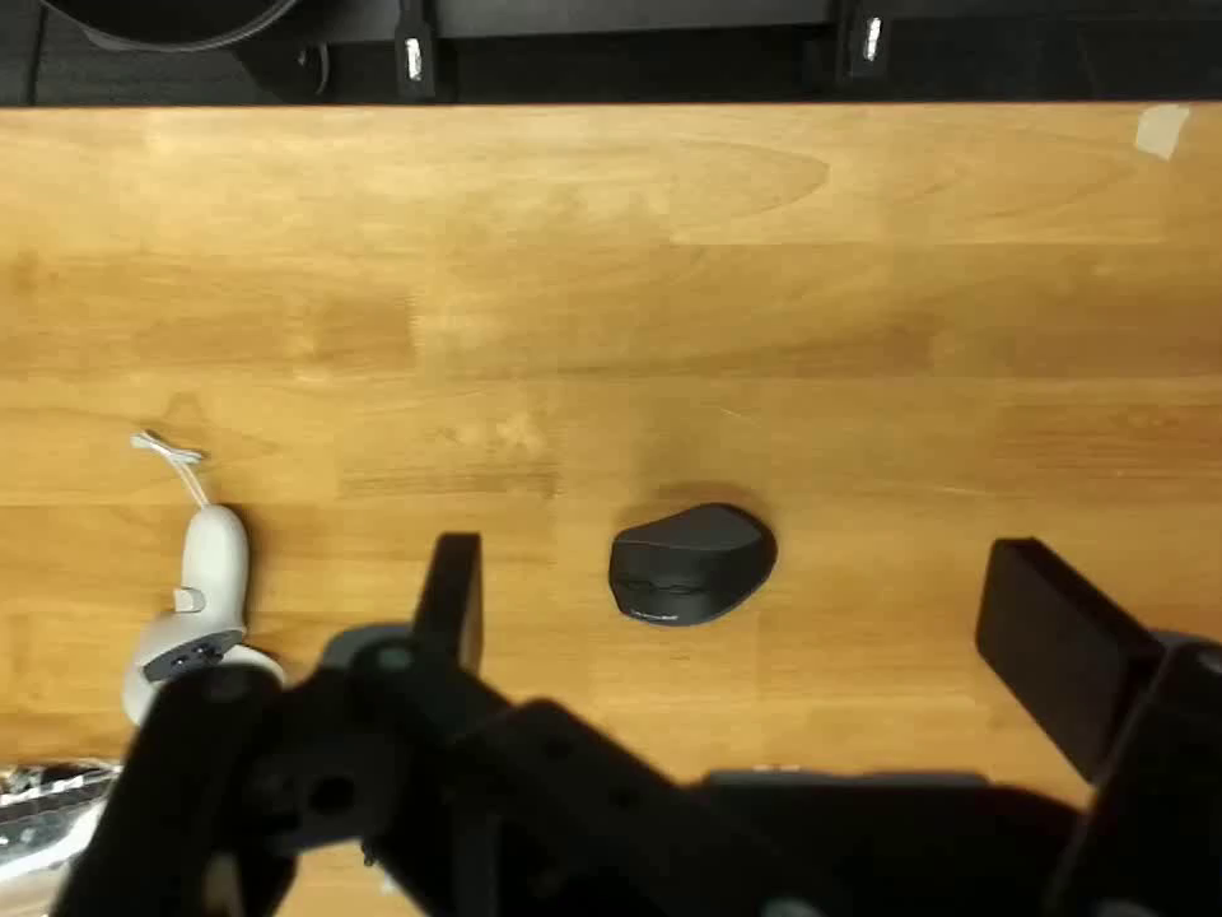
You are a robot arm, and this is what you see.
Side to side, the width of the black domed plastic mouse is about 2.6 inches.
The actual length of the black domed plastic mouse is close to 4.1 inches.
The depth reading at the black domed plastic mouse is 21.8 inches.
